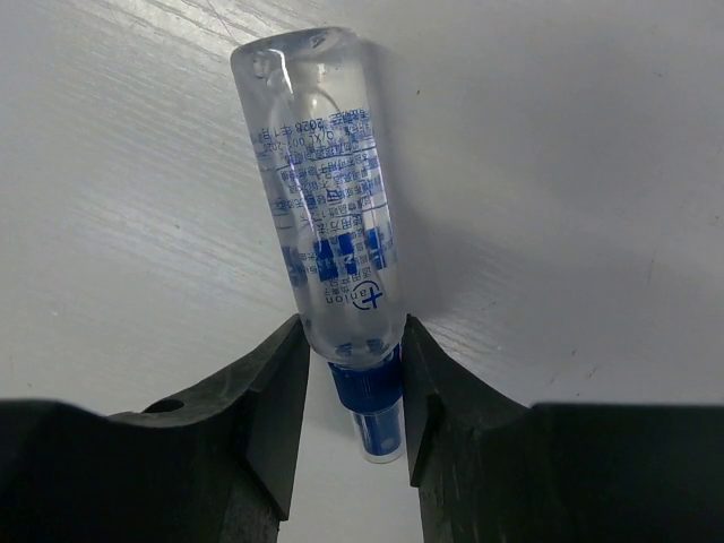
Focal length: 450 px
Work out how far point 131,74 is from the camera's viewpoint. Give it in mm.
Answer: 127 millimetres
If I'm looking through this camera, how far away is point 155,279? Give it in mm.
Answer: 152 millimetres
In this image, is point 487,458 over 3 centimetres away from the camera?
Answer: yes
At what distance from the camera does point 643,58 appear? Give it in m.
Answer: 0.119 metres
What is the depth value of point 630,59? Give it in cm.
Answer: 11.9 centimetres
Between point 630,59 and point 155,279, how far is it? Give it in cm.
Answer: 16.0 centimetres
